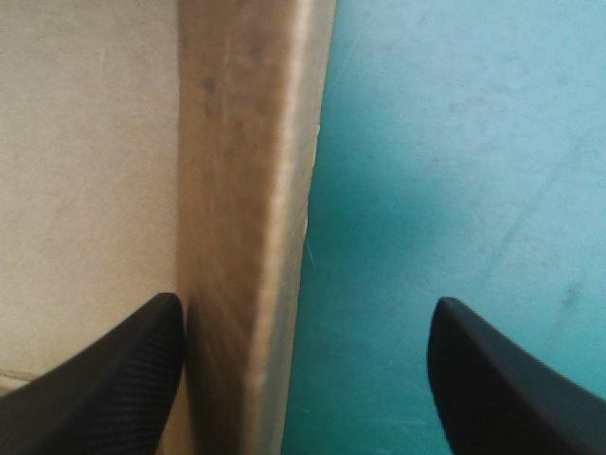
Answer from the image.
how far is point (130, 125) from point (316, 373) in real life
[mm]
The estimated distance from point (130, 125) to point (316, 373) is 116 mm.

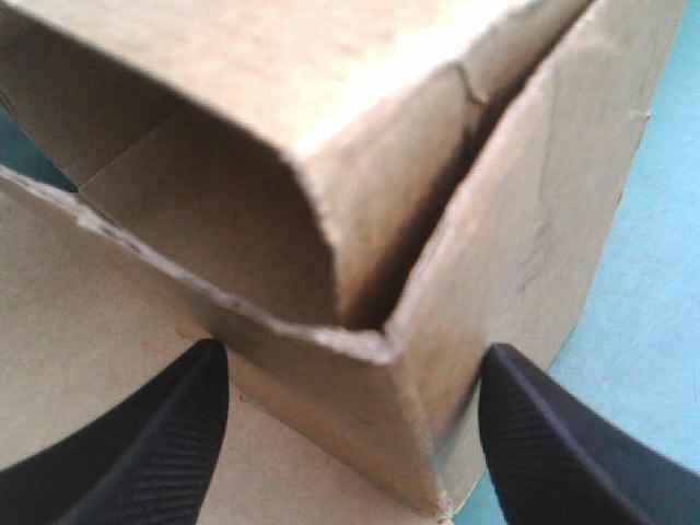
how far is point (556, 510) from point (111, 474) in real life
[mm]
The estimated distance from point (556, 510) to point (111, 474) is 64 mm.

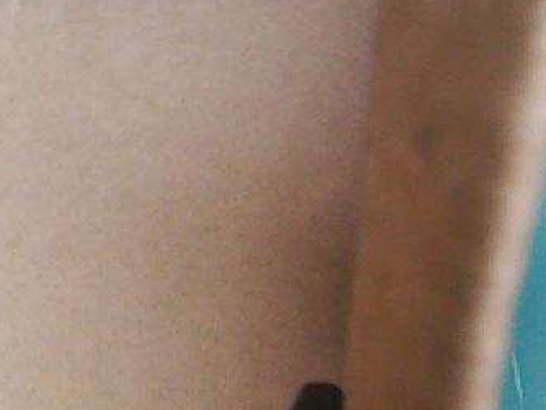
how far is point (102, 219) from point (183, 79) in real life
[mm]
The estimated distance from point (102, 219) to point (183, 79) is 32 mm.

